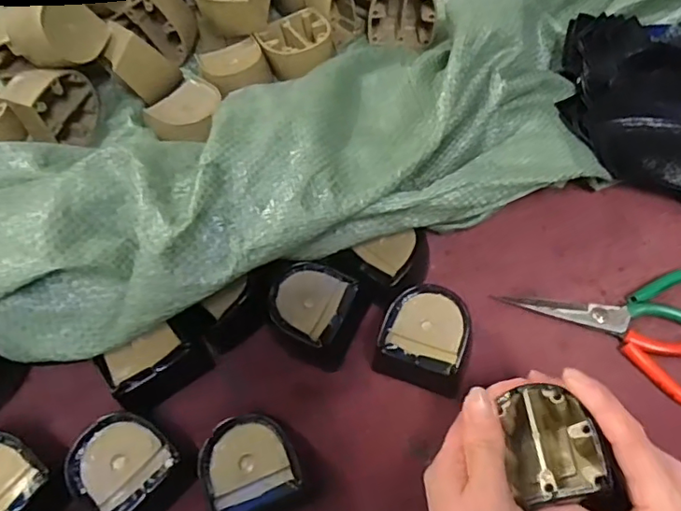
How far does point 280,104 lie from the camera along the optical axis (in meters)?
0.395

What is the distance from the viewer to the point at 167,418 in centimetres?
39.6

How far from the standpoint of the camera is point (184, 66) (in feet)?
1.791

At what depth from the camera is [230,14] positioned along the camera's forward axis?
0.514 meters

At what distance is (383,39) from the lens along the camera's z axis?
55.3 centimetres

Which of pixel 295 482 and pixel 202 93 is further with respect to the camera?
pixel 202 93

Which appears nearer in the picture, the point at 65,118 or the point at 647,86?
the point at 647,86

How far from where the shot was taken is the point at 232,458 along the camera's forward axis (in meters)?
0.350

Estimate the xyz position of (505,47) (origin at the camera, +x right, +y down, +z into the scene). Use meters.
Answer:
(0.127, -0.160, 0.420)

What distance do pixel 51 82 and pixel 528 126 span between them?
1.266 ft

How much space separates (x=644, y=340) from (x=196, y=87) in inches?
16.23

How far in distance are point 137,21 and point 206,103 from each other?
12.3 centimetres

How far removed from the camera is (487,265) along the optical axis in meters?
0.431

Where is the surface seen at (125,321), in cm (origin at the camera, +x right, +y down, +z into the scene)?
(-12.6, 3.9, 34.9)

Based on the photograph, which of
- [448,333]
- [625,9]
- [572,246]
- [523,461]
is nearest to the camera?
[523,461]

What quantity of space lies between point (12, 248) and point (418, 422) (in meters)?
0.269

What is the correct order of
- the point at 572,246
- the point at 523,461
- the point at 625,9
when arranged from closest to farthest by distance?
the point at 523,461
the point at 572,246
the point at 625,9

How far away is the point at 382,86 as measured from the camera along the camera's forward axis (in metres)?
0.448

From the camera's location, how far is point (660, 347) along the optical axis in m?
0.380

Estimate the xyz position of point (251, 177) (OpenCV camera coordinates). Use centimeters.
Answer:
(-5.6, -4.9, 36.6)

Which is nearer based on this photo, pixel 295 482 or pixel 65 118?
pixel 295 482

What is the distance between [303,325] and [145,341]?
110 millimetres

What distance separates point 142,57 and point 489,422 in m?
0.410
